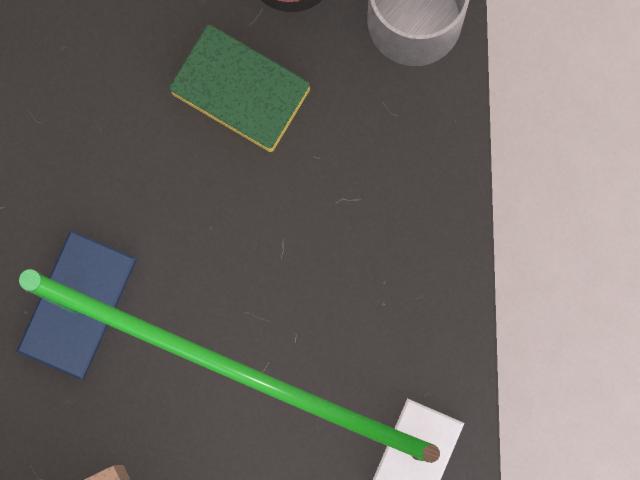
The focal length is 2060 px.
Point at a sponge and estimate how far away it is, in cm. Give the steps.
Position in the image: (239, 88)
Opposite edges: (188, 57), (292, 118)
Span in pixels = √((292 − 188)² + (118 − 57)²) = 121 px
Physical span ≈ 10.0 cm
Depth = focal length × physical span / span in pixels = 2060 × 10.0 / 121 = 170.2 cm
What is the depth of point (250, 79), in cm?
168.9
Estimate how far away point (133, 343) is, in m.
1.69
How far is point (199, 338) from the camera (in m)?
1.69
